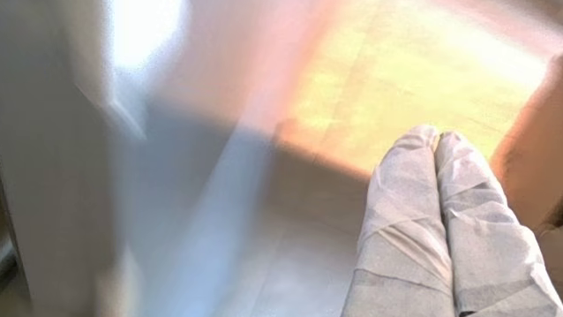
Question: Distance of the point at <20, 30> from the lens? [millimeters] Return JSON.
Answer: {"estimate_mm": 264}

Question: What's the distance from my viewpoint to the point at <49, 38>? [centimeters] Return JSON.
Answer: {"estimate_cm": 28}

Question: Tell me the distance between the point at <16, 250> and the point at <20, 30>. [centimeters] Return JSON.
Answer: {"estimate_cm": 14}

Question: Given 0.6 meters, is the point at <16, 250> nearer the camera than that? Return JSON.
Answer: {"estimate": true}

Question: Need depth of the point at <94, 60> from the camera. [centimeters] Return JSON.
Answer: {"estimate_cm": 30}

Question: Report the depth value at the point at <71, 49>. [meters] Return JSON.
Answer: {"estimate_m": 0.29}

